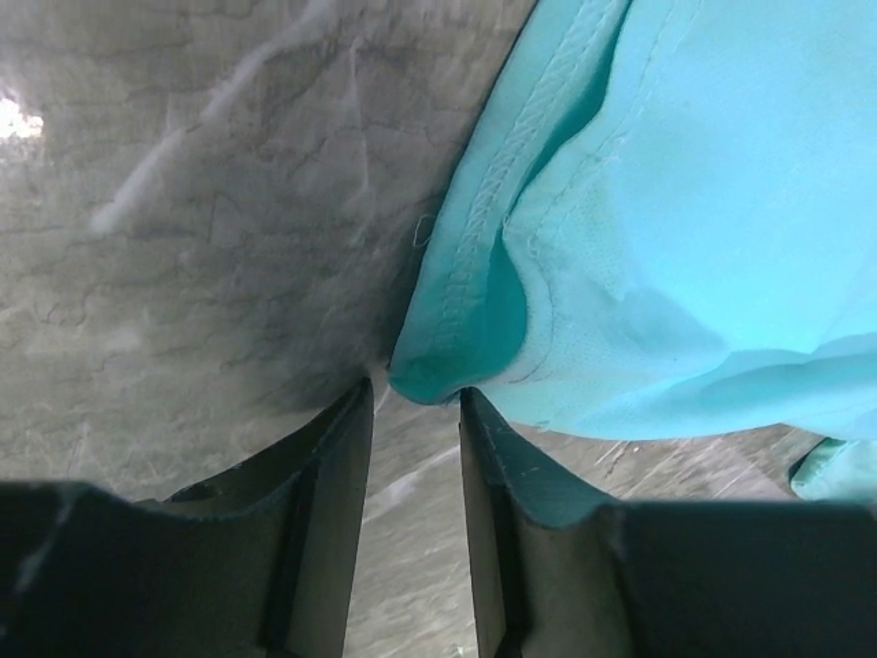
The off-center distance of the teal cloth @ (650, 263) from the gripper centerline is 7 centimetres right.
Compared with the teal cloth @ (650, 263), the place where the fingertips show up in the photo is lower.
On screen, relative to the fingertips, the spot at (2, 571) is lower.
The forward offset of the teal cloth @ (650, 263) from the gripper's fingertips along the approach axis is 4 centimetres.
